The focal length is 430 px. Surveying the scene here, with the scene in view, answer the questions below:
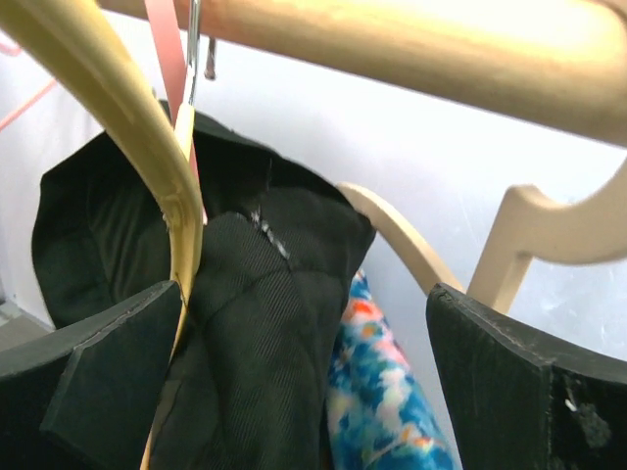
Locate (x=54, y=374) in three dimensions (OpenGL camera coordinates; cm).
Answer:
(-4.7, -2.6, -7.6)

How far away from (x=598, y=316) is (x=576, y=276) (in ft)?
0.125

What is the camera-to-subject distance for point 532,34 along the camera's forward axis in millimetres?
95

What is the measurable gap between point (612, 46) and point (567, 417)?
77 mm

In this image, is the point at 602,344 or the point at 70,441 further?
the point at 602,344

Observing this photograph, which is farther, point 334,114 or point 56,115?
point 56,115

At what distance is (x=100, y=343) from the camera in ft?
0.302

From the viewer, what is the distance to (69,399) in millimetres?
80

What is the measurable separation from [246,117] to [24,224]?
0.452 m

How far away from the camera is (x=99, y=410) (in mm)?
91

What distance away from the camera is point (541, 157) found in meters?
0.321

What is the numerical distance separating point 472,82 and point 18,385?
112 millimetres

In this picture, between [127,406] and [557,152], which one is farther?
[557,152]

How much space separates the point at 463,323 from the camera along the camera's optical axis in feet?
0.375

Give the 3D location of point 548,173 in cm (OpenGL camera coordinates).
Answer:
(17.8, 4.6, -32.2)

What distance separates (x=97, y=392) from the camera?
0.091m

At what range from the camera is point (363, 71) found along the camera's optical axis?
0.373ft
